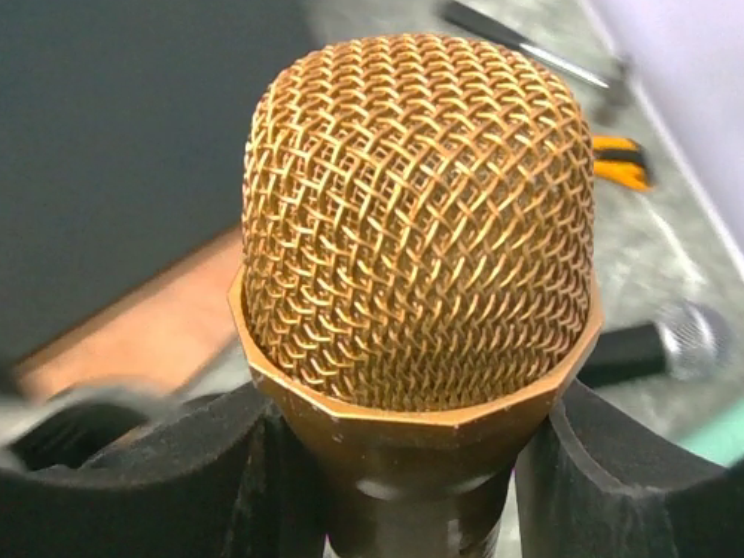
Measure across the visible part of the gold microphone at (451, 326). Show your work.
Actual size ≈ 4.8 cm
Opposite edges: (242, 336), (600, 319)
Size in the image = √((600 - 242)² + (336 - 319)²) = 358 px
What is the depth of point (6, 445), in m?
0.163
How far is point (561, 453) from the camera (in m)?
0.079
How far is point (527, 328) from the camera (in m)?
0.077
